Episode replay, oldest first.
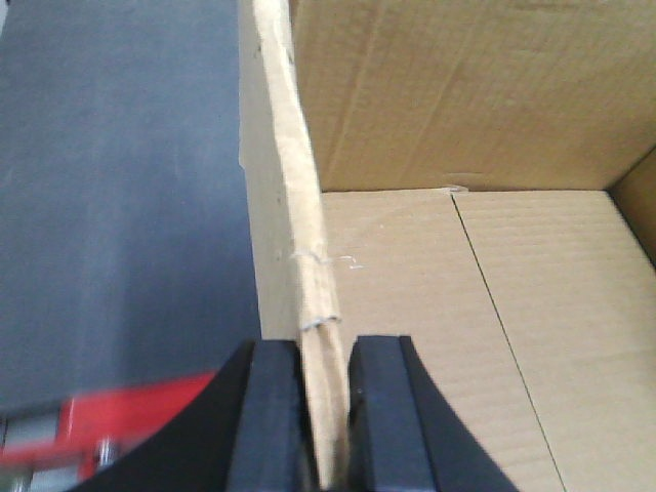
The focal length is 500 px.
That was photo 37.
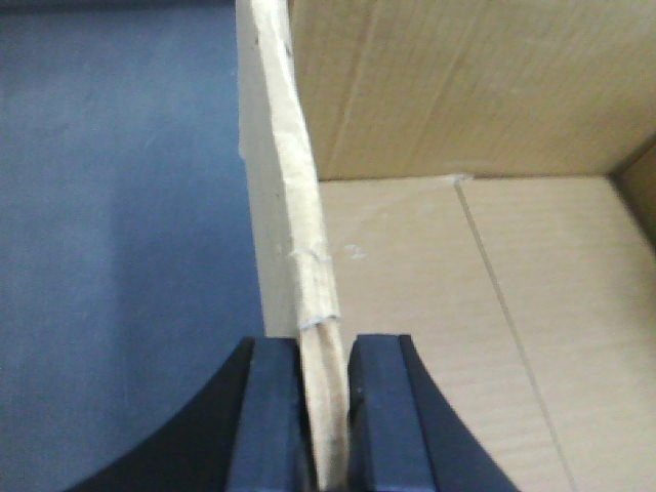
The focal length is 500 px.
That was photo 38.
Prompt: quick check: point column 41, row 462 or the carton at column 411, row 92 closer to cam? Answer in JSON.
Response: {"answer": "carton at column 411, row 92"}

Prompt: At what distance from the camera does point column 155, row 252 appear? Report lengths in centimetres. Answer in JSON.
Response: {"answer_cm": 58.2}

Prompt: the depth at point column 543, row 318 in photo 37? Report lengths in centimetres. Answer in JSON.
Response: {"answer_cm": 33.5}

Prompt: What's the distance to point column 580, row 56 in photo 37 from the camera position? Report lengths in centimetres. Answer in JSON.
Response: {"answer_cm": 28.6}

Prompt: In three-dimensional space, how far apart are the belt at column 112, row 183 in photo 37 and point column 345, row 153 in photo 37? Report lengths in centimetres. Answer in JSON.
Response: {"answer_cm": 34.8}

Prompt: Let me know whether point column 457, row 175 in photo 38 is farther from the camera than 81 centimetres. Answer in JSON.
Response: {"answer": false}

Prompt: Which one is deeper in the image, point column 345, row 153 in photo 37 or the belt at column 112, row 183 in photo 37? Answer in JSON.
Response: {"answer": "belt at column 112, row 183 in photo 37"}

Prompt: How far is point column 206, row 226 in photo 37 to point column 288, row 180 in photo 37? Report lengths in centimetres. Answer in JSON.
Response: {"answer_cm": 45.3}

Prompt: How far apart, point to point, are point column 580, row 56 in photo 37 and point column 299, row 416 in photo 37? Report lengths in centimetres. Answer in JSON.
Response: {"answer_cm": 28.4}

